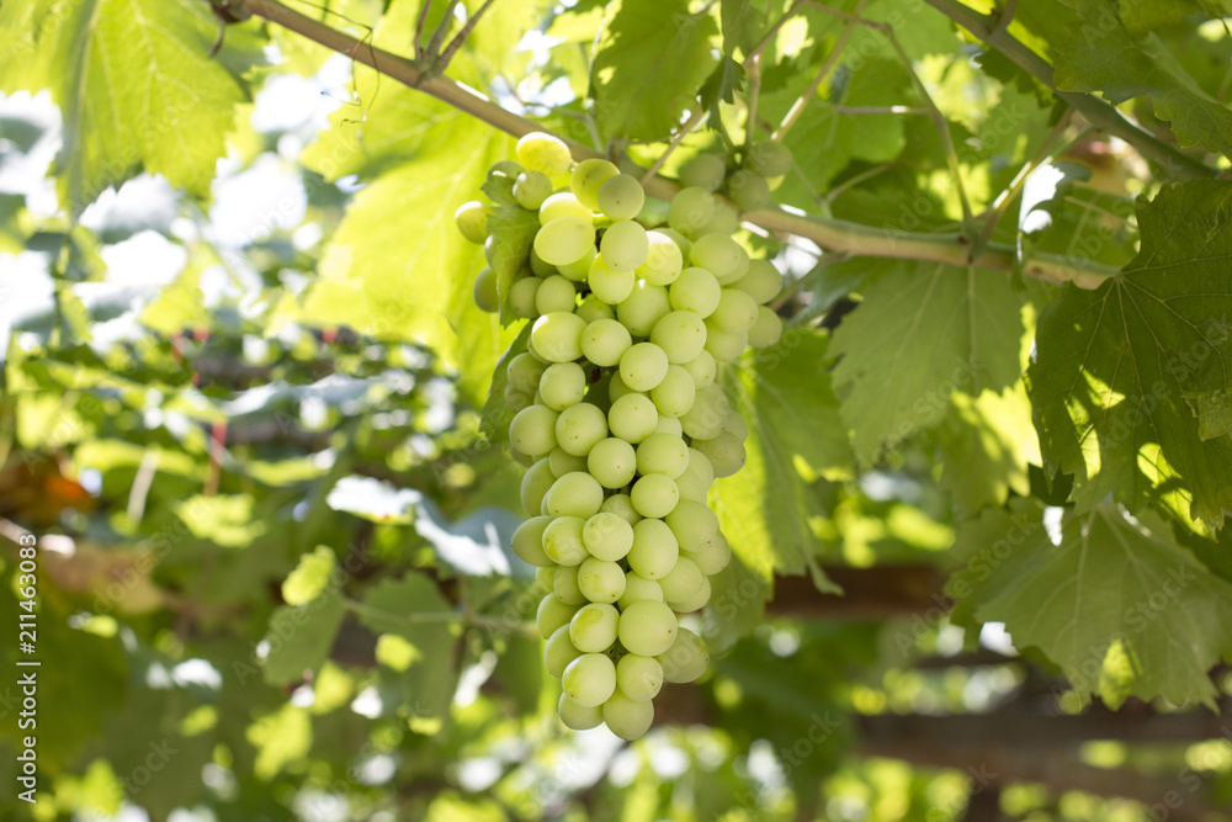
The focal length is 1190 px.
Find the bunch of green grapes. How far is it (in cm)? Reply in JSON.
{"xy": [625, 420], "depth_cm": 36.0}
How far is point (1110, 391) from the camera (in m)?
0.413
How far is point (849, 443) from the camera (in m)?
0.512
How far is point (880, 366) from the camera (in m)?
0.509
